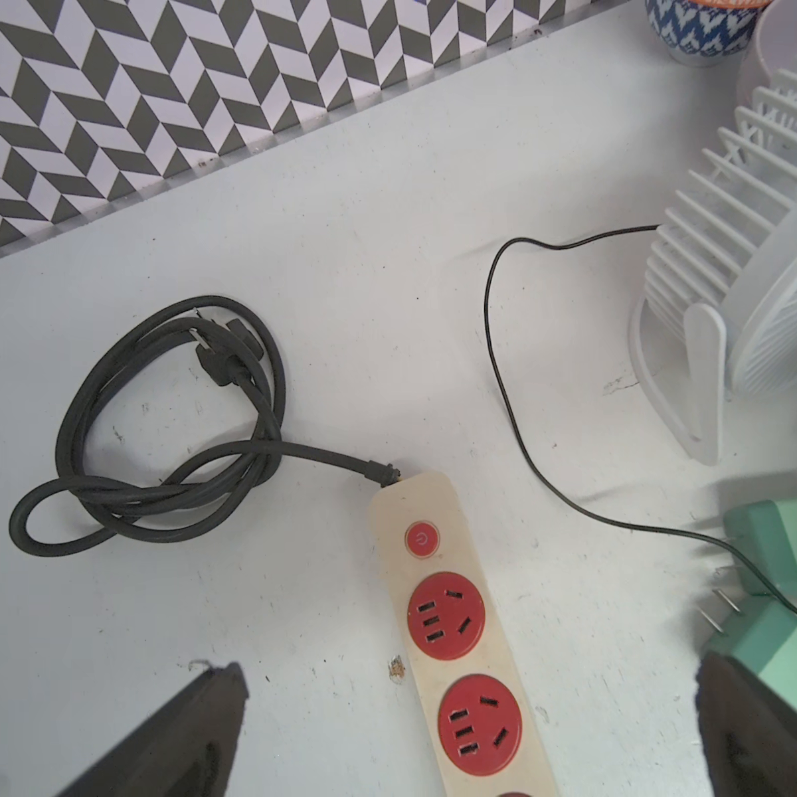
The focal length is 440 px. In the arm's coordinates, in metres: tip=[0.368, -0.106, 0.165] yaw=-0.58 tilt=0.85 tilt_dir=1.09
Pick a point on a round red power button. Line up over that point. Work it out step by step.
Round red power button: pixel (423, 535)
Spot straight below the gripper: (449, 637)
Gap right in the picture ≈ -0.012 m
Gap up in the picture ≈ 0.044 m
Picture right, in the arm's axes = (cos(yaw), sin(yaw)) = (cos(-0.58), sin(-0.58)) = (0.836, -0.548)
Picture up, in the arm's axes = (-sin(yaw), cos(yaw)) = (0.548, 0.836)
Move = gap right × picture right + gap up × picture up = -0.012 × (0.836, -0.548) + 0.044 × (0.548, 0.836) = (0.014, 0.043) m
Goal = tip + move = (0.368, -0.106) + (0.014, 0.043) = (0.382, -0.063) m
Distance to move = √(0.014² + 0.043²) = 0.045 m
Lined up already (within 0.02 m)? 0.045 ≥ 0.02, so no
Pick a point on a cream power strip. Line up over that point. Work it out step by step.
Cream power strip: pixel (490, 754)
Spot straight below the gripper: (449, 637)
Gap right in the picture ≈ 0.016 m
Gap up in the picture ≈ -0.042 m
Picture right, in the arm's axes = (cos(yaw), sin(yaw)) = (cos(-0.58), sin(-0.58)) = (0.836, -0.548)
Picture up, in the arm's axes = (-sin(yaw), cos(yaw)) = (0.548, 0.836)
Move = gap right × picture right + gap up × picture up = 0.016 × (0.836, -0.548) + (-0.042) × (0.548, 0.836) = (-0.010, -0.044) m
Goal = tip + move = (0.368, -0.106) + (-0.010, -0.044) = (0.358, -0.150) m
Distance to move = √((-0.010)² + (-0.044)²) = 0.045 m
Lined up already (within 0.02 m)? 0.045 ≥ 0.02, so no
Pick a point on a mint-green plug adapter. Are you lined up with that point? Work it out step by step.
Mint-green plug adapter: pixel (796, 538)
Spot straight below the gripper: (449, 637)
Gap right in the picture ≈ 0.168 m
Gap up in the picture ≈ 0.041 m
Picture right, in the arm's axes = (cos(yaw), sin(yaw)) = (cos(-0.58), sin(-0.58)) = (0.836, -0.548)
Picture up, in the arm's axes = (-sin(yaw), cos(yaw)) = (0.548, 0.836)
Move = gap right × picture right + gap up × picture up = 0.168 × (0.836, -0.548) + 0.041 × (0.548, 0.836) = (0.163, -0.058) m
Goal = tip + move = (0.368, -0.106) + (0.163, -0.058) = (0.531, -0.164) m
Distance to move = √(0.163² + (-0.058)²) = 0.173 m
Lined up (within 0.02 m)? 0.173 ≥ 0.02, so no
